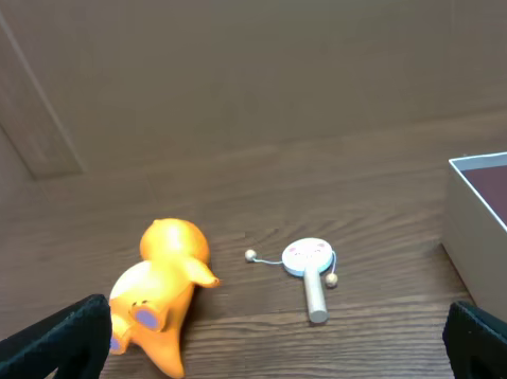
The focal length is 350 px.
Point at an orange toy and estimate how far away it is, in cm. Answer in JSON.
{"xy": [150, 298], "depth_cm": 24.2}
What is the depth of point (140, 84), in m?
0.56
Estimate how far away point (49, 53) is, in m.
0.54
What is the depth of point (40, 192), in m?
0.62
